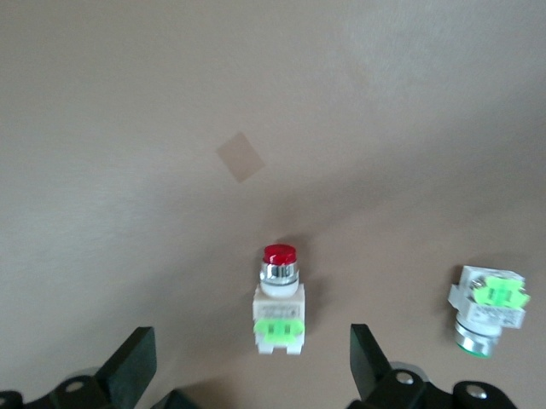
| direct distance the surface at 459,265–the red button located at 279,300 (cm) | 14 |
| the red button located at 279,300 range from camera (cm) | 24 |
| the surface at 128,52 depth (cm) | 23 |
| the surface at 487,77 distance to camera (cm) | 22 |
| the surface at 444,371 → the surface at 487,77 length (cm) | 23 |
